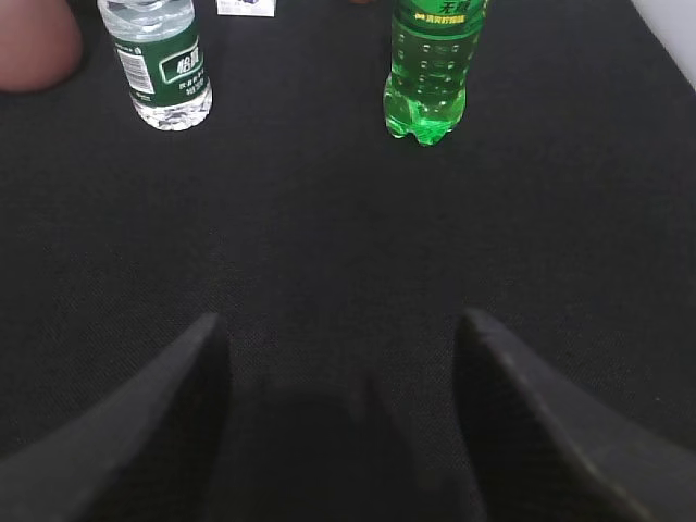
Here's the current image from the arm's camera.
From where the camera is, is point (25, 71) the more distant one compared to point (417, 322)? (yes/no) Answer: Yes
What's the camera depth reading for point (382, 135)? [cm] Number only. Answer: 38.9
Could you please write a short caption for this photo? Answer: Two plastic bottles stand on a dark surface in front of a gripper.
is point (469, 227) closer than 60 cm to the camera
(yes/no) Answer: Yes
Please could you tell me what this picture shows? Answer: It shows a gripper's view of a black surface with a clear labelled bottle, a green bottle and a few partly visible items near the top edge.
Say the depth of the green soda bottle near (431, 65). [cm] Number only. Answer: 33.1
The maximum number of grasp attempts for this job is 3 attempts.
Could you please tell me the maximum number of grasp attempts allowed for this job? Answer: The maximum is 3 attempts.
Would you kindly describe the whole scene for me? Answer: A dark, mostly empty surface fills the view, with a clear bottle with a green label at the upper left and a bright green bottle to the right of the centre at the top. A rounded reddish-brown object and a small white item are partly visible along the top edge. The blurry dark fingers of a gripper reach in from the bottom.
